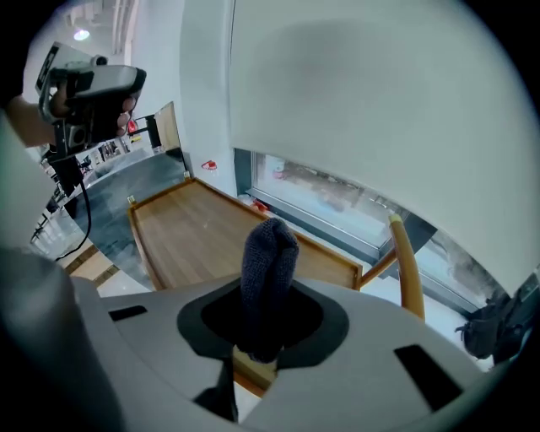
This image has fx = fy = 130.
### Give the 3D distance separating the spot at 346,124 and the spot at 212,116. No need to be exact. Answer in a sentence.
Going straight from the spot at 346,124 to the spot at 212,116 covers 54cm.

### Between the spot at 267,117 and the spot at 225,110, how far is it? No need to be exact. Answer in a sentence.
The direct distance between the spot at 225,110 and the spot at 267,117 works out to 26cm.

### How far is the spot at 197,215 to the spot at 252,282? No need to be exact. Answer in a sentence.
A straight line from the spot at 197,215 to the spot at 252,282 would be 33cm long.

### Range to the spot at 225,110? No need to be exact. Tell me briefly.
The depth of the spot at 225,110 is 50cm.

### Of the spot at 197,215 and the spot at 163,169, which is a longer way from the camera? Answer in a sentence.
Of the spot at 197,215 and the spot at 163,169, the camera is farther from the spot at 163,169.

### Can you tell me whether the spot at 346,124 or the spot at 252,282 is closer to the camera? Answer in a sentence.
Looking at the spot at 346,124 and the spot at 252,282, what sits nearer the lens is the spot at 252,282.

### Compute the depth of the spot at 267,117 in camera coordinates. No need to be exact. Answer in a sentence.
The distance between the lens and the spot at 267,117 is 41cm.

